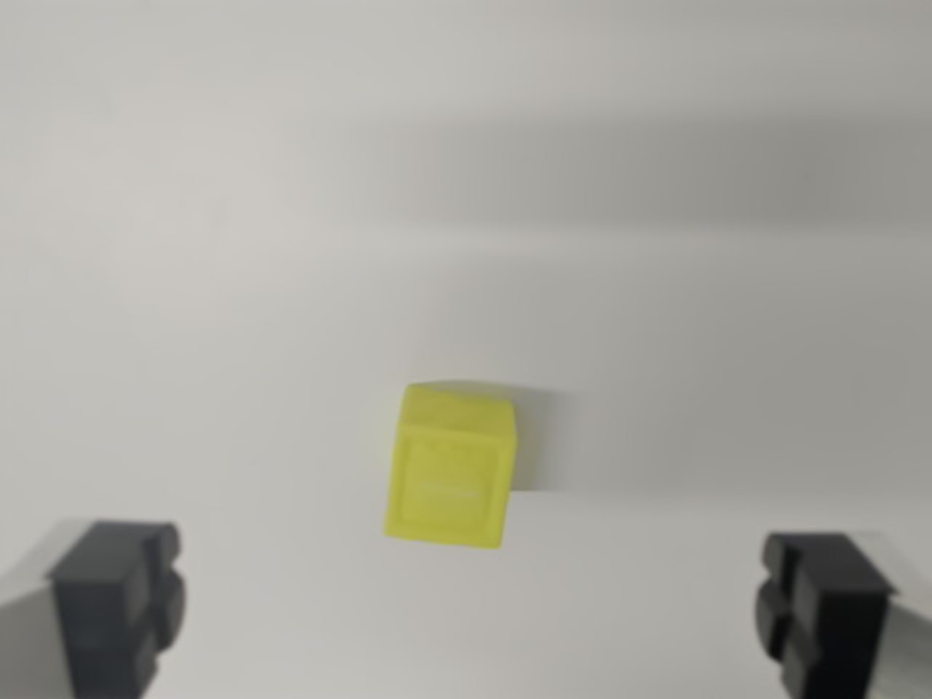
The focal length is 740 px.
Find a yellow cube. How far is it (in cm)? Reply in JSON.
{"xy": [457, 437], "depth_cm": 32.2}
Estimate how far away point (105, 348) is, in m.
0.364
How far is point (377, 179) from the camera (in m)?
0.341
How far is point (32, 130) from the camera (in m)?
0.337
